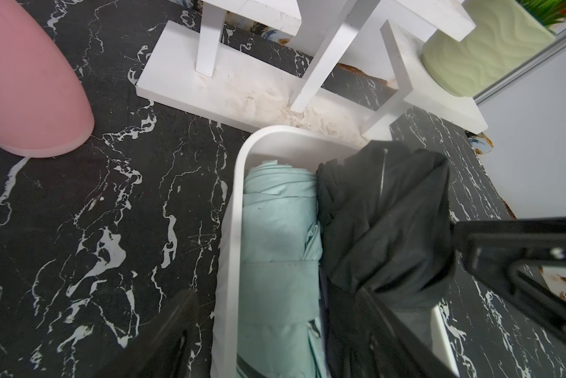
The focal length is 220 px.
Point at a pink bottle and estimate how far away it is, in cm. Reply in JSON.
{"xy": [31, 110], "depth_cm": 17.6}
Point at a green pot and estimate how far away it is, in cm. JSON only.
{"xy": [468, 63], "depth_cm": 26.5}
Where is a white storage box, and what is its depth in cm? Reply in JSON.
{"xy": [301, 148], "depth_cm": 19.8}
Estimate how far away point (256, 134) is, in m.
0.165
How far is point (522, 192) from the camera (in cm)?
59.9
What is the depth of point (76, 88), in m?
0.207
